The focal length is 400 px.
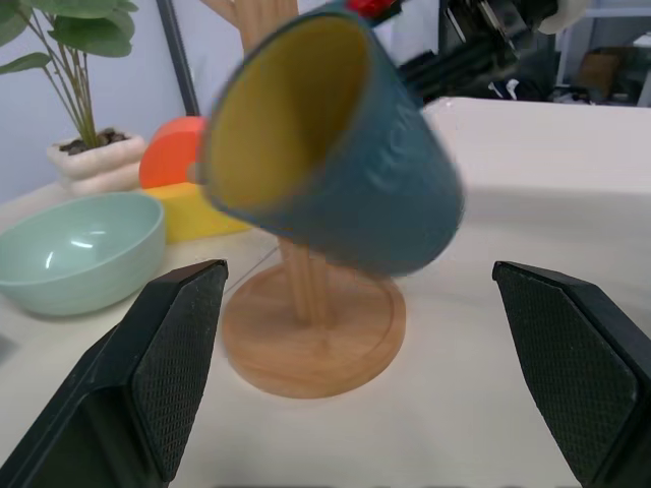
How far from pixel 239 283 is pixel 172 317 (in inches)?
11.00

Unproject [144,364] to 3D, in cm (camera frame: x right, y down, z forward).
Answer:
(-2.7, 1.8, 6.0)

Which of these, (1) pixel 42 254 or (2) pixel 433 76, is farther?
(1) pixel 42 254

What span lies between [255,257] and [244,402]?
0.155 m

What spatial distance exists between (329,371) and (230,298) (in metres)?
0.119

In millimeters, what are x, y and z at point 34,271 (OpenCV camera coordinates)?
(-258, 23, 350)

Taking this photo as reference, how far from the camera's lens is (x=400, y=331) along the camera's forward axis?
0.881ft

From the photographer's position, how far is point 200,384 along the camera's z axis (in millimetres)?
82

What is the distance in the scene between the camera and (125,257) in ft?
1.016

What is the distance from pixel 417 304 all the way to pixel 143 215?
10.87 inches

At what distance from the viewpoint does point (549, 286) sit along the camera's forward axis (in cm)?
7.9

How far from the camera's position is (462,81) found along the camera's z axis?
7.52 inches

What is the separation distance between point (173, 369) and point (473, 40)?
7.38 inches

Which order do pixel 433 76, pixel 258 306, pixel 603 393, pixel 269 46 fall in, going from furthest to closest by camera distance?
1. pixel 258 306
2. pixel 433 76
3. pixel 269 46
4. pixel 603 393

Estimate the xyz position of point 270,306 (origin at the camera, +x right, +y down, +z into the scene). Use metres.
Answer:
(-0.040, 0.044, 0.292)

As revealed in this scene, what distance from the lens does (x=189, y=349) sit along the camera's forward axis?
7.6cm

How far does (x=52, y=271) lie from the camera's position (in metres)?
0.359

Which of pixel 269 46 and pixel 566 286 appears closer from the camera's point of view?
pixel 566 286

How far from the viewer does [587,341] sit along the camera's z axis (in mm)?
67

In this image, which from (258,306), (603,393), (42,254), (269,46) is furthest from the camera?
(42,254)

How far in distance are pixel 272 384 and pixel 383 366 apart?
7.0cm

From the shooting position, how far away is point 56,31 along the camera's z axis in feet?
1.351

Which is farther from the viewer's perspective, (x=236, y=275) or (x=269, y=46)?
(x=236, y=275)
